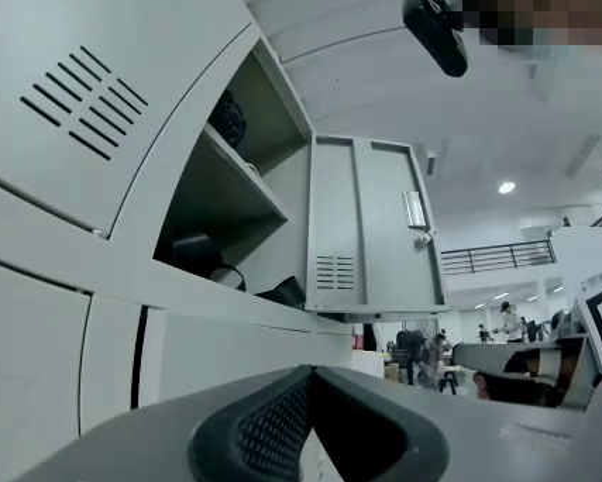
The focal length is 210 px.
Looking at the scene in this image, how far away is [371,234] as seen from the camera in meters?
0.386

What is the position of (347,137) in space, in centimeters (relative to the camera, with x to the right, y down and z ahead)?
(11.0, -25.2, 49.0)

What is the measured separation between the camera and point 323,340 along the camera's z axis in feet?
1.172

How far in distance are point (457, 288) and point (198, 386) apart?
7091mm

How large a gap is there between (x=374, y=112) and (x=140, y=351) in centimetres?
176.4

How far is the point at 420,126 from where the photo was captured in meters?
1.417

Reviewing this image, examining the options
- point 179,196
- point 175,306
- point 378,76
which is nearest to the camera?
point 175,306

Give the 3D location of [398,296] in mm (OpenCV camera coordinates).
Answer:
(169, 94, 338)

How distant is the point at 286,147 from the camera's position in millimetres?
530

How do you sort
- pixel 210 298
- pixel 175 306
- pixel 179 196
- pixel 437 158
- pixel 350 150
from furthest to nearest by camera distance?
pixel 437 158 > pixel 350 150 > pixel 179 196 > pixel 210 298 > pixel 175 306

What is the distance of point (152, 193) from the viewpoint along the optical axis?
4.92 inches

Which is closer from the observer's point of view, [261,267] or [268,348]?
[268,348]

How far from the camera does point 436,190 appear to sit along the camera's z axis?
182.58 inches

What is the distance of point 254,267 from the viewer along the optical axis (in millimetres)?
419

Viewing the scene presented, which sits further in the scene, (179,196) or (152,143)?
(179,196)

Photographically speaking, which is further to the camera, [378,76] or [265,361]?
[378,76]

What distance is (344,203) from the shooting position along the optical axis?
41.9 cm

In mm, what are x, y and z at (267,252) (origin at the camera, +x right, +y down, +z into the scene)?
(-67, 23, 420)

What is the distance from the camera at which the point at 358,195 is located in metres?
0.424

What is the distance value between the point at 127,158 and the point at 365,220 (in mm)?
370

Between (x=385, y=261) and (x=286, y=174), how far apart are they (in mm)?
293

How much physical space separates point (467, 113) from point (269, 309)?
1902mm

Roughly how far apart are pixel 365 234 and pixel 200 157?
11.84 inches
